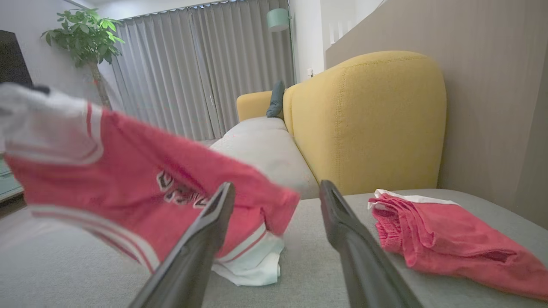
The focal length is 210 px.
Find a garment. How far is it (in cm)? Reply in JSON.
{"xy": [141, 188], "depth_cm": 26.1}
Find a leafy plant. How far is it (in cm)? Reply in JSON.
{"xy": [85, 34], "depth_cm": 259.6}
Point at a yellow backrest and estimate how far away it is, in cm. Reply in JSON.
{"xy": [372, 120], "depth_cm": 51.7}
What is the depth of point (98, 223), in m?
0.236
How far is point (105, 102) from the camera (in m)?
2.985
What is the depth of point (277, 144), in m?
1.110
